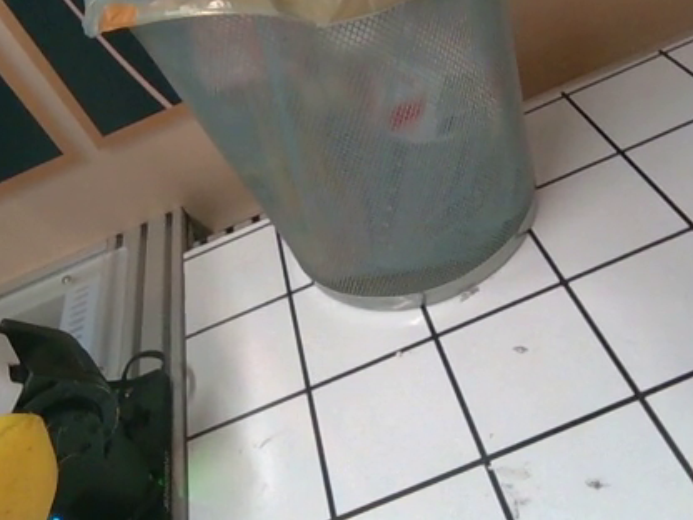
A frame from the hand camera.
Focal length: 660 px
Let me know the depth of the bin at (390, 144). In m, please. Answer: 0.396 m
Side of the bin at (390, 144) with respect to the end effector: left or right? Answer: Right
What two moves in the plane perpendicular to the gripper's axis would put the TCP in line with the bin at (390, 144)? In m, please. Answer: Right 0.018 m, down 0.074 m
